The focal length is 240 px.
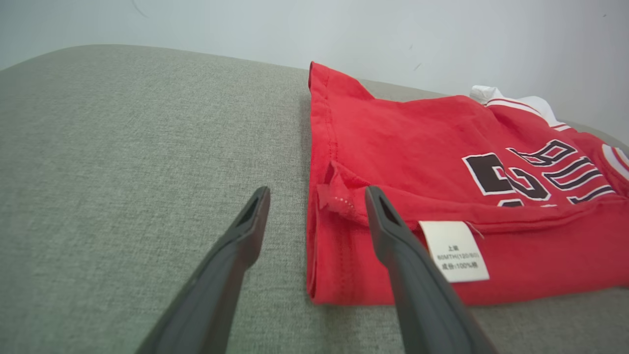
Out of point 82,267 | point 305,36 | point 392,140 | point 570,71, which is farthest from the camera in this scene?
point 570,71

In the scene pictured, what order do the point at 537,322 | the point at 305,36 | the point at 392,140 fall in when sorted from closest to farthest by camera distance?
1. the point at 537,322
2. the point at 392,140
3. the point at 305,36

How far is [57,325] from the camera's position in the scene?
0.303 ft

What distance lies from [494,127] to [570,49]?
0.539m

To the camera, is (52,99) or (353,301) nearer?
(353,301)

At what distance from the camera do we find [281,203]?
15.0cm

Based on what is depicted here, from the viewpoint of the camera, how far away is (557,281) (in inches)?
5.31

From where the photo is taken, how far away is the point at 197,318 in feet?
0.185

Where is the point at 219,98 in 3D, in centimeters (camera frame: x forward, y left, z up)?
(22.6, 8.7, 6.8)

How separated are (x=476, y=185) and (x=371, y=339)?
14.3cm

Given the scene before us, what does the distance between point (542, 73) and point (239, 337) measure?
81.2 cm

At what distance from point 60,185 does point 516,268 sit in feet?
0.884

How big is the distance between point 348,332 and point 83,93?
10.84 inches

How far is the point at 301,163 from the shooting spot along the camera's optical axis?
177mm

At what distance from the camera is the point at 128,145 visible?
0.532 ft

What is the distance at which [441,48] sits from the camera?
51.3cm

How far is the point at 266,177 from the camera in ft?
0.530

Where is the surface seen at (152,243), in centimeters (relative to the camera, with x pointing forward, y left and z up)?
(12.1, 8.2, -3.8)

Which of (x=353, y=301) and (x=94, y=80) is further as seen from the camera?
(x=94, y=80)

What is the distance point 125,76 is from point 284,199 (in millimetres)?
221

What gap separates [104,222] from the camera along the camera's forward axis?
4.86 inches

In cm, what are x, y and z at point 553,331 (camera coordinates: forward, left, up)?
(12.7, -13.9, -9.3)

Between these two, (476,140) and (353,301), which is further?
(476,140)
